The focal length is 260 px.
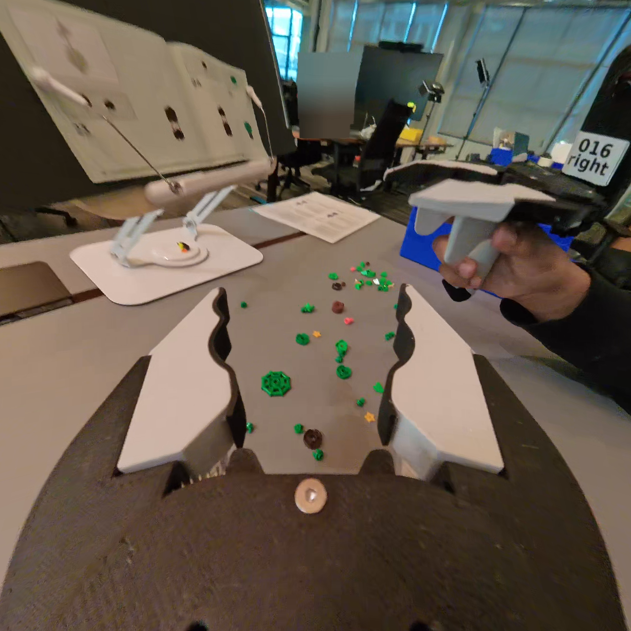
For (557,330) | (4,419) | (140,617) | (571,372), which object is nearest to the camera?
(140,617)

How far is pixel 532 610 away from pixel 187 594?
0.05 m

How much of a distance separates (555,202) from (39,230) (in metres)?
2.42

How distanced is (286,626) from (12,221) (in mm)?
2577

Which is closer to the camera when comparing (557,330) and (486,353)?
(557,330)

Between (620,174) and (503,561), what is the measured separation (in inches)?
11.11

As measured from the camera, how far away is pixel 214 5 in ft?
0.95

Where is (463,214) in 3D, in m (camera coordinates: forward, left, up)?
(0.172, -0.096, 0.066)

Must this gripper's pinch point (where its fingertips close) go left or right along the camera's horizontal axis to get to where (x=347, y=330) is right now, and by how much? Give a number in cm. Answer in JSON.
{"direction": "right", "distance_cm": 4.2}

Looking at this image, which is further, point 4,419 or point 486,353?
point 486,353

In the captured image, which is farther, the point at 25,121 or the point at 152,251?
the point at 152,251

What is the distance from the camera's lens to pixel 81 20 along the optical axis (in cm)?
18.5

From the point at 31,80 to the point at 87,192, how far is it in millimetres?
63

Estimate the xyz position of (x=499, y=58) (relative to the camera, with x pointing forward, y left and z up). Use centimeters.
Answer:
(499.1, -347.3, 483.6)

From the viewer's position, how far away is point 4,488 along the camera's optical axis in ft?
0.55

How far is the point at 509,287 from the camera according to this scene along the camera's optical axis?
25.5 centimetres

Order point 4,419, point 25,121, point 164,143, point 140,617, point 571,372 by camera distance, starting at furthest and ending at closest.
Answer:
1. point 571,372
2. point 164,143
3. point 4,419
4. point 25,121
5. point 140,617

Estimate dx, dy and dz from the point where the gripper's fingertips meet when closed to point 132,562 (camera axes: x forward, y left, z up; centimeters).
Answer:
(-11.1, 2.9, -5.4)

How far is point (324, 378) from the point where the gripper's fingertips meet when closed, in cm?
15.0

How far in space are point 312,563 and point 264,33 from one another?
0.55 metres

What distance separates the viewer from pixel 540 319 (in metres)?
0.29

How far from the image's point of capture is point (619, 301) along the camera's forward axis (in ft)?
0.84

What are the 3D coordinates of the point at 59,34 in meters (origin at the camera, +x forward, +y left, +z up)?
(0.175, 0.169, 0.186)

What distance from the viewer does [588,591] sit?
0.04 metres

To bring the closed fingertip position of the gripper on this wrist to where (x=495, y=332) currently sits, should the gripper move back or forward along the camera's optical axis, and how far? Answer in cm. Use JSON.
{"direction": "forward", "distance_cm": 24.7}

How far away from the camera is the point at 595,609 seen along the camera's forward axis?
0.04 meters

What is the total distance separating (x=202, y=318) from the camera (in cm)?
10.6
